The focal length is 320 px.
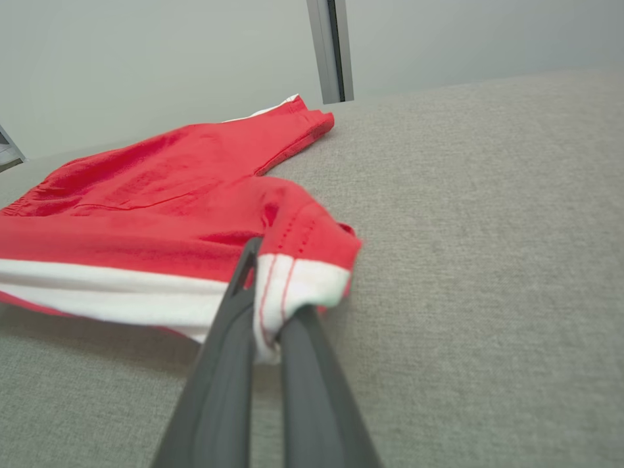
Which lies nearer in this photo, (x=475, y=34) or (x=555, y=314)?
(x=555, y=314)

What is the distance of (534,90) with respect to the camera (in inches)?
12.32

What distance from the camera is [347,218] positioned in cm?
21.0

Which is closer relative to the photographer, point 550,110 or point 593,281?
point 593,281

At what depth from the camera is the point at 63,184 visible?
0.290 metres

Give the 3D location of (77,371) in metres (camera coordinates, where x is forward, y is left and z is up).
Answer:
(0.163, 0.131, -0.077)

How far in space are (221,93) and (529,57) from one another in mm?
576

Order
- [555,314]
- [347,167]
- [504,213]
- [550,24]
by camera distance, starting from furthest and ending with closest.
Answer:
[550,24], [347,167], [504,213], [555,314]

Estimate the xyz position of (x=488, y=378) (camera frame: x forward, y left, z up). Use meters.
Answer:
(0.134, -0.069, -0.057)

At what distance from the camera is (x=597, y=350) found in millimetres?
135

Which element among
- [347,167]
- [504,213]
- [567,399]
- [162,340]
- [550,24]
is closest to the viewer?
[567,399]

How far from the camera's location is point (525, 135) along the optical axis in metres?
0.249

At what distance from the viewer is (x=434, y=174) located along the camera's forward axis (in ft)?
0.755

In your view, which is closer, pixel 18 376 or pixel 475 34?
pixel 18 376

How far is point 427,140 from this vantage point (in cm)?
26.7

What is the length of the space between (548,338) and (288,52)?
631 millimetres

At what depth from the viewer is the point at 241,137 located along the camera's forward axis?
319mm

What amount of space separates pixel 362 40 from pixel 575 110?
0.423 m

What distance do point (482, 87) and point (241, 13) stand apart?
1.515 ft

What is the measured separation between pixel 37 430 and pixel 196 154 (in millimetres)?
243

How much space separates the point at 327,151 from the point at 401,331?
17.3 cm

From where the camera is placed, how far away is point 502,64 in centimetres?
58.5

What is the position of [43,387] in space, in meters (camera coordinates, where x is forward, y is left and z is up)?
(0.159, 0.150, -0.087)
